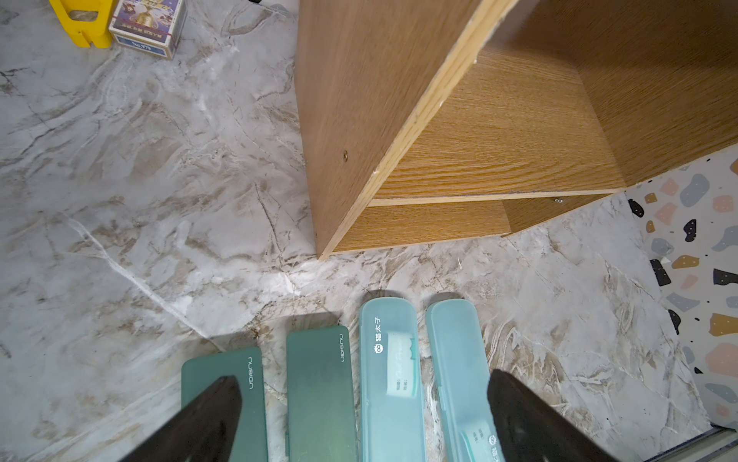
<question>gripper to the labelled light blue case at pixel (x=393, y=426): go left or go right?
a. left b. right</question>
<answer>b</answer>
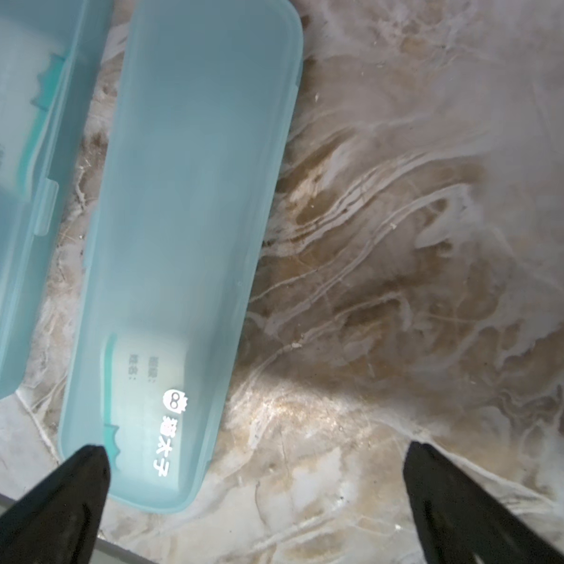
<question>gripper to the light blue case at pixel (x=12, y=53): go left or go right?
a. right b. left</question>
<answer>b</answer>
